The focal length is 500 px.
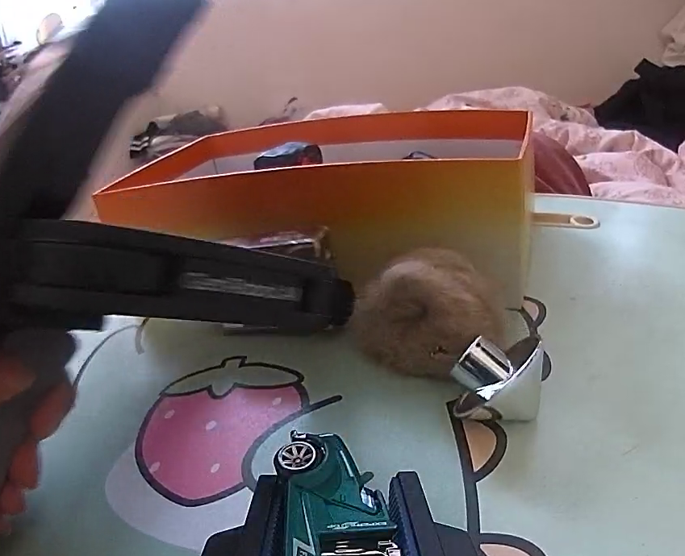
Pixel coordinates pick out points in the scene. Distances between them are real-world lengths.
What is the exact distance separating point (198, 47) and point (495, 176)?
4.946 ft

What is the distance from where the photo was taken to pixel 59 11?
1.532m

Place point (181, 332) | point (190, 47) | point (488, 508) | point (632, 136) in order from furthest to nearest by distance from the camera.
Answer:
point (190, 47), point (632, 136), point (181, 332), point (488, 508)

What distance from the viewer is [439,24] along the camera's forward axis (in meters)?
1.230

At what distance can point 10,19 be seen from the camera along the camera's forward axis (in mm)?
1583

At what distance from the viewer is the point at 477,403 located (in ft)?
0.521

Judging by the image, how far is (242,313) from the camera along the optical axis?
0.402 ft

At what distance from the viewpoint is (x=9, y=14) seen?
157.3cm

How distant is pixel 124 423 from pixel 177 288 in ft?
0.368

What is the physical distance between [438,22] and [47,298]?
4.525ft

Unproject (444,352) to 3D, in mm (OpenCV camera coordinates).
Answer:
(38, 27, 180)

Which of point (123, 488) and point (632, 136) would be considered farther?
point (632, 136)

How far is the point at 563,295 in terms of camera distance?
0.225 meters

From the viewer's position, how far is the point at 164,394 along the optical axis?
20.4 centimetres

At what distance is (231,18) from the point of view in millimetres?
1356

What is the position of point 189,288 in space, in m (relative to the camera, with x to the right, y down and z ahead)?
(-0.036, 0.002, 0.113)

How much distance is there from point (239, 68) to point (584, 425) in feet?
4.961

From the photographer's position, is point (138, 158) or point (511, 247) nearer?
point (511, 247)

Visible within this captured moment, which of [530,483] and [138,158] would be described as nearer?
[530,483]

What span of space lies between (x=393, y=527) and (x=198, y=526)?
73 millimetres

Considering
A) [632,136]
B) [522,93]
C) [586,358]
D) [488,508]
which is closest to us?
[488,508]

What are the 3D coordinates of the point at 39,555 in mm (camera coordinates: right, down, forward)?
(-107, 92, 130)
